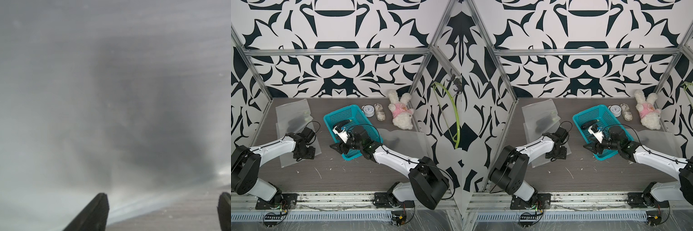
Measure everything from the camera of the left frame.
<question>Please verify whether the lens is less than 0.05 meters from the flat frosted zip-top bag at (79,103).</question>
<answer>no</answer>
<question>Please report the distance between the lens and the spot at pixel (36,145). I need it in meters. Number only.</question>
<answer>0.113</answer>
